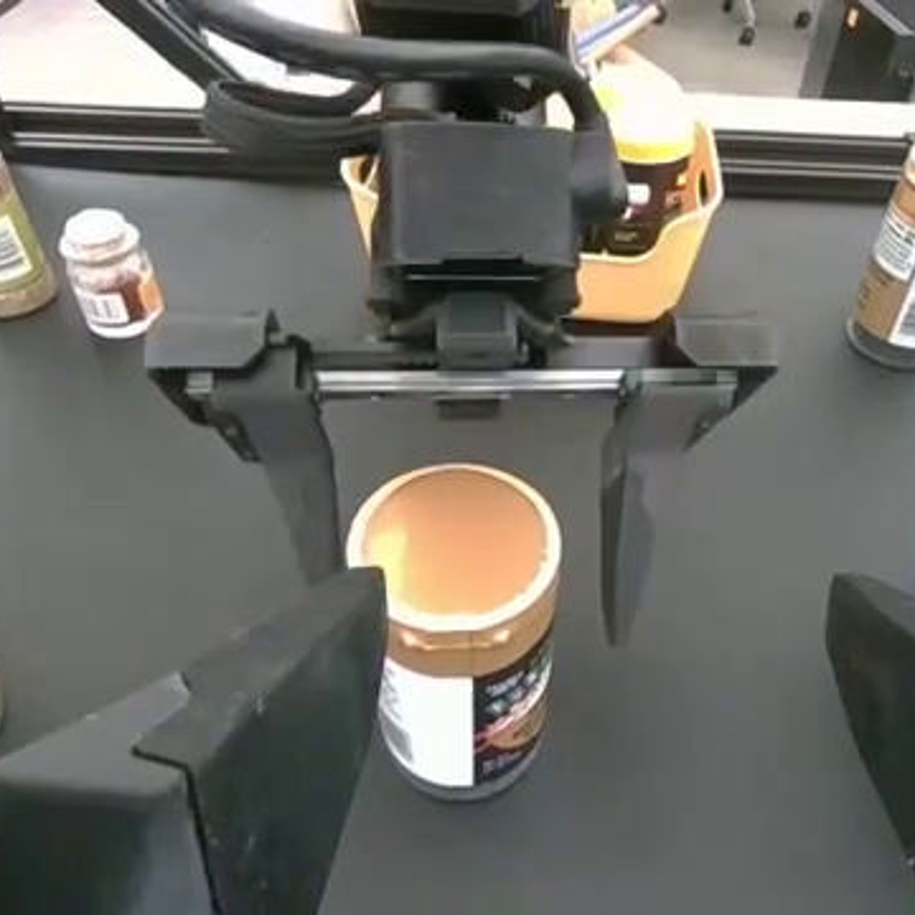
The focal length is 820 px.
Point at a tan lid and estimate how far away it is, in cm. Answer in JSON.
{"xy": [458, 532], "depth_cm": 23.0}
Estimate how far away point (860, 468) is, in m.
0.408
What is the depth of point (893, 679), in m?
0.090
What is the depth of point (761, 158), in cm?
62.0
